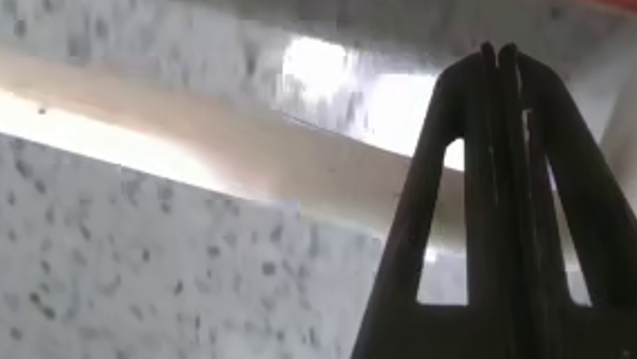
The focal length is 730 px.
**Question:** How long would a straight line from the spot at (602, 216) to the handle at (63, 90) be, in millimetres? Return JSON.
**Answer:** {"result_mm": 91}

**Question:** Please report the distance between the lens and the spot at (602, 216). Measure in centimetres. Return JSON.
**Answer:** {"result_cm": 8.8}

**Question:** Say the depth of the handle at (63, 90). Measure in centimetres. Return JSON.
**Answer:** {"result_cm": 13.1}

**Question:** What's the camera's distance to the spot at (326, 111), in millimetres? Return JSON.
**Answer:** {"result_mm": 158}

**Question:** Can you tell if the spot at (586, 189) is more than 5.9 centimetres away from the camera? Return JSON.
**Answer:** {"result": true}

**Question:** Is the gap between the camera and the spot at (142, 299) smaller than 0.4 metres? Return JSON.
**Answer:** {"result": true}

